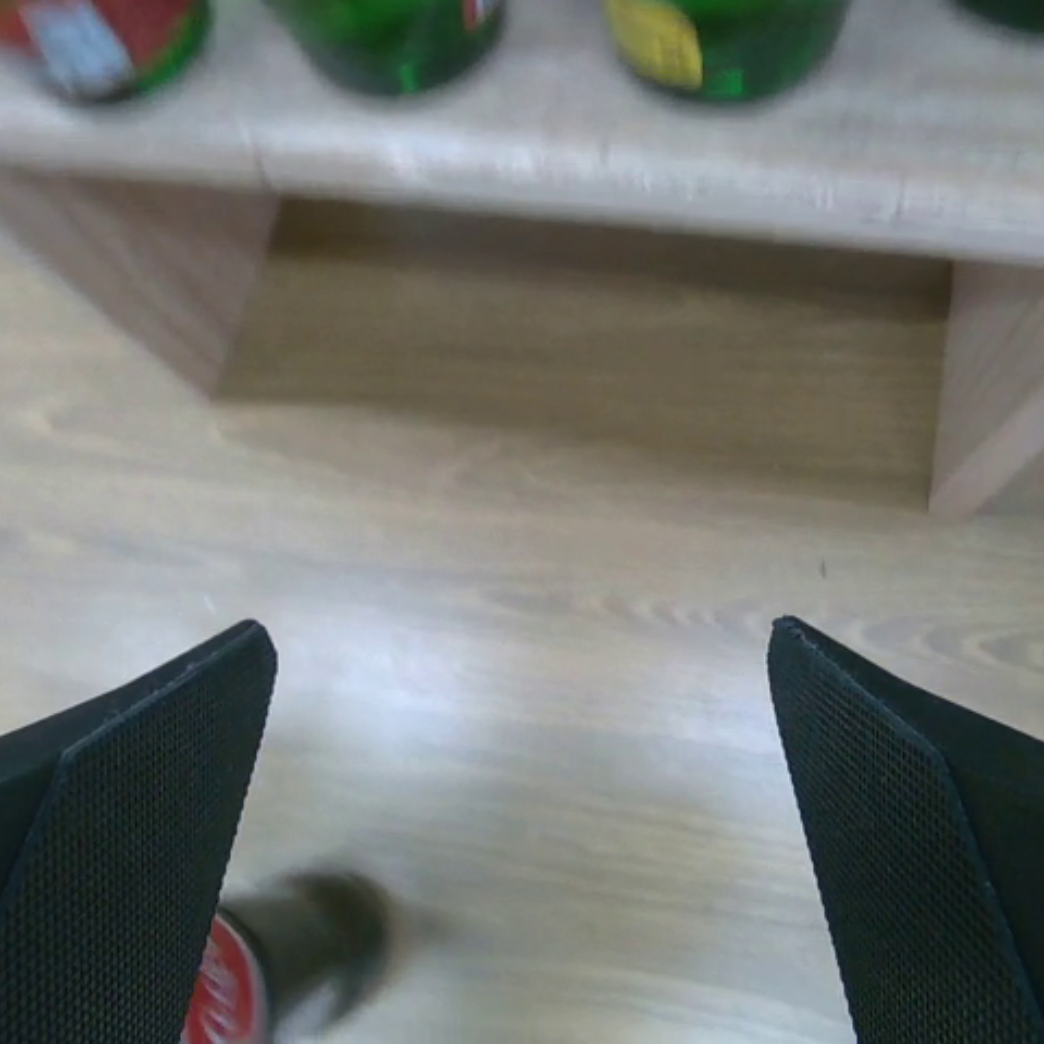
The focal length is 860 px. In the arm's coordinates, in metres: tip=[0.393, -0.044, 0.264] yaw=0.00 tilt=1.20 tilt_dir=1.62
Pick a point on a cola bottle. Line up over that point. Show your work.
Cola bottle: pixel (299, 947)
Spot straight below the gripper: (612, 746)
Error right in the image: about -0.101 m
Error up in the image: about -0.071 m
Image right, in the arm's axes = (cos(yaw), sin(yaw)) = (cos(0.00), sin(0.00)) = (1.000, 0.000)
Image up, in the arm's axes = (-sin(yaw), cos(yaw)) = (0.000, 1.000)
Move = error right * image right + error up * image up = -0.101 * (1.000, 0.000) + (-0.071) * (0.000, 1.000) = (-0.101, -0.071) m
Goal = tip + move = (0.393, -0.044) + (-0.101, -0.071) = (0.292, -0.115) m
Length of the move = sqrt((-0.101)^2 + (-0.071)^2) = 0.123 m
Lined up before moving (within 0.02 m)? 0.123 >= 0.02, so no
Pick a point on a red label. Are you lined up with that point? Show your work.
Red label: pixel (227, 1012)
Spot straight below the gripper: (612, 746)
Error right in the image: about -0.102 m
Error up in the image: about -0.082 m
Image right, in the arm's axes = (cos(yaw), sin(yaw)) = (cos(0.00), sin(0.00)) = (1.000, 0.000)
Image up, in the arm's axes = (-sin(yaw), cos(yaw)) = (0.000, 1.000)
Move = error right * image right + error up * image up = -0.102 * (1.000, 0.000) + (-0.082) * (0.000, 1.000) = (-0.102, -0.082) m
Goal = tip + move = (0.393, -0.044) + (-0.102, -0.082) = (0.291, -0.126) m
Length of the move = sqrt((-0.102)^2 + (-0.082)^2) = 0.131 m
Lined up (within 0.02 m)? 0.131 >= 0.02, so no
